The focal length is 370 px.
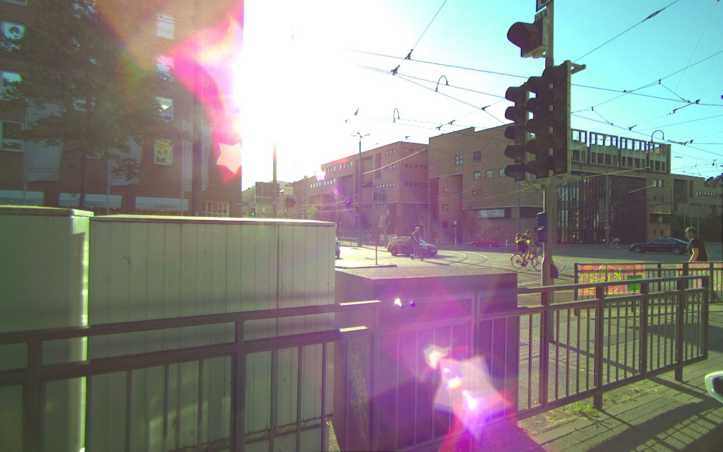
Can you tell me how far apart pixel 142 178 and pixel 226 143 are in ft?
19.6

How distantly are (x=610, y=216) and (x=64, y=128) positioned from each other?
7612 centimetres

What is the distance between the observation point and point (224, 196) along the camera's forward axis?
88.9 feet

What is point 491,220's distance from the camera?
6597 centimetres

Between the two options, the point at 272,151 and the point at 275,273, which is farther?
the point at 272,151

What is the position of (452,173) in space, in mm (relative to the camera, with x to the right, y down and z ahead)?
(17549, -10615, 73483)

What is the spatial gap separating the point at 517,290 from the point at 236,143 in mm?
23350

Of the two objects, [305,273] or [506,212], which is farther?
[506,212]

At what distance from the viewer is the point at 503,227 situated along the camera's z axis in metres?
64.1

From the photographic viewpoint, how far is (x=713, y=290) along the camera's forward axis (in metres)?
8.69

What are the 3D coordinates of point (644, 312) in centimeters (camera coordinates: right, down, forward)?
(535, 154, 707)

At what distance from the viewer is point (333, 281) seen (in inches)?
464

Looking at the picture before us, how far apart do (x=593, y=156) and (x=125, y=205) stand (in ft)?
243

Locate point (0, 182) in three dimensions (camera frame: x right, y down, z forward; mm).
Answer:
(-20811, -2559, 21231)

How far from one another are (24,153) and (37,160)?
2.24ft

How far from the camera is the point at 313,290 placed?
10116 mm

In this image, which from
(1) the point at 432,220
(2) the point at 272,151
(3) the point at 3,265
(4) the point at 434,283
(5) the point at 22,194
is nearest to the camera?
(3) the point at 3,265

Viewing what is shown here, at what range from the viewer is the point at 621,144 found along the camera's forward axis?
72066mm

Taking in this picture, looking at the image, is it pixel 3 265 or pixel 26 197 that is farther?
pixel 26 197

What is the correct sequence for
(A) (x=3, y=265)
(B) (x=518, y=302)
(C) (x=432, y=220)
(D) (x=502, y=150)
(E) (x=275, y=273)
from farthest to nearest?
(C) (x=432, y=220)
(E) (x=275, y=273)
(B) (x=518, y=302)
(D) (x=502, y=150)
(A) (x=3, y=265)

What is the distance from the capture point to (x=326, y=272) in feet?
46.4

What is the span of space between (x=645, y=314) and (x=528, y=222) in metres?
59.7

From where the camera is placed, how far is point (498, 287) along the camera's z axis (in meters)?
10.6
